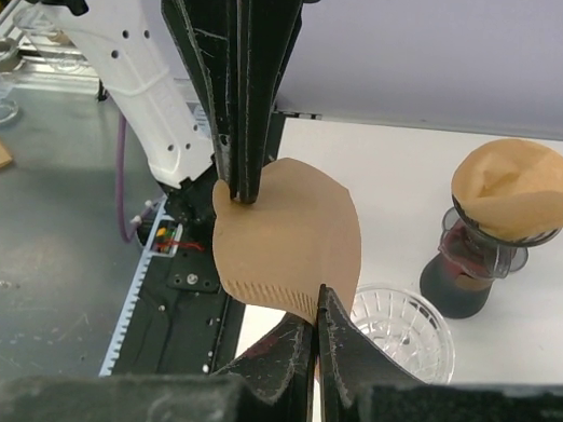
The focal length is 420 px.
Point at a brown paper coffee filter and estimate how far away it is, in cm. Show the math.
Location: (515, 185)
Edges: (518, 139), (518, 239)
Size in the image = 239 - 139 = 100 px
Actual size ≈ 9.8 cm
Depth = focal length * actual size / size in the image = 420 * 9.8 / 100 = 41.2 cm
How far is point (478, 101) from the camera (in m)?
0.751
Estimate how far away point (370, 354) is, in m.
0.089
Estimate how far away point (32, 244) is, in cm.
59.3
